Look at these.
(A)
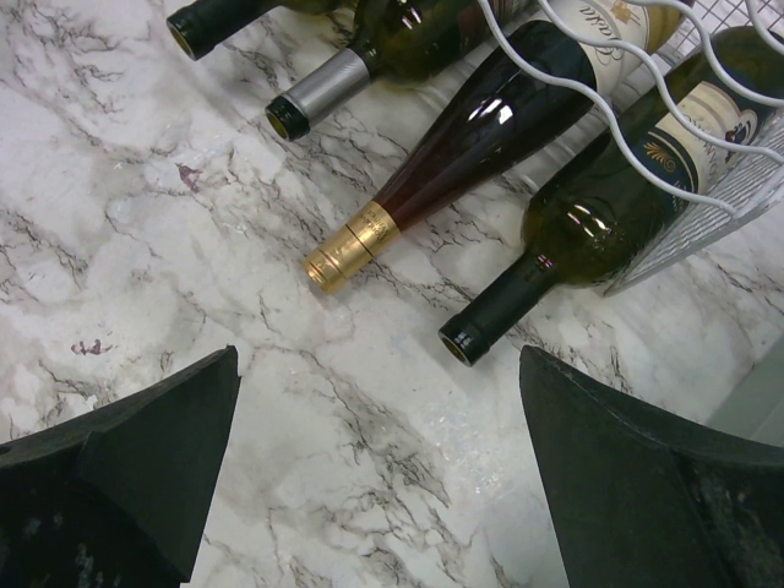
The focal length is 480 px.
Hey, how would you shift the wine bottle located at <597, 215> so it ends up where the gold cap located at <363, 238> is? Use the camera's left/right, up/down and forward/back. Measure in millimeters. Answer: left: 138, down: 11 and forward: 20
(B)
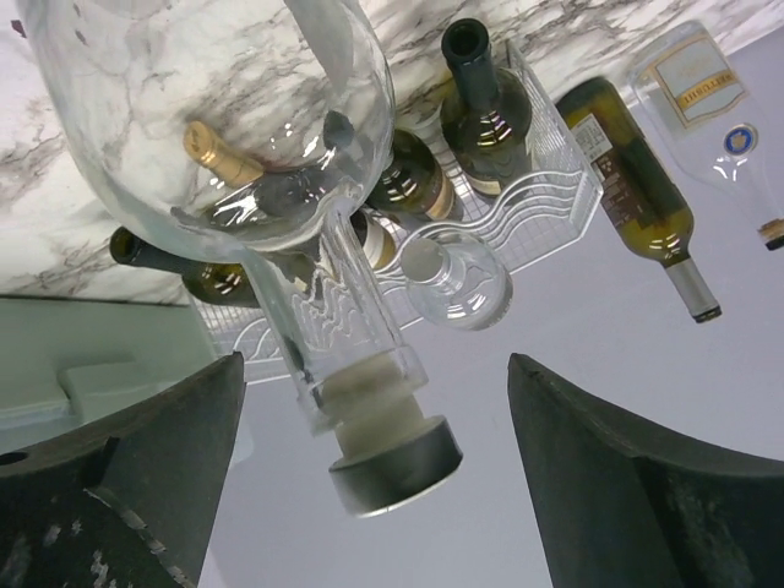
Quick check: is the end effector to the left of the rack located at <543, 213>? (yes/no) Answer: yes
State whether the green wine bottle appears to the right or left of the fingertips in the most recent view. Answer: right
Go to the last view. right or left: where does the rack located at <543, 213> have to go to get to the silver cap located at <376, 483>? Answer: left
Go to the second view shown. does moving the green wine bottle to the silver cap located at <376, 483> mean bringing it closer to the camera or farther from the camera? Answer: closer
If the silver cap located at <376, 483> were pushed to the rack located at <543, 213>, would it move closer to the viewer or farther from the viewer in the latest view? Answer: farther
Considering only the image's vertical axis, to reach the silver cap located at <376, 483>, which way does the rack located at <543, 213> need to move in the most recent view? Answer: down
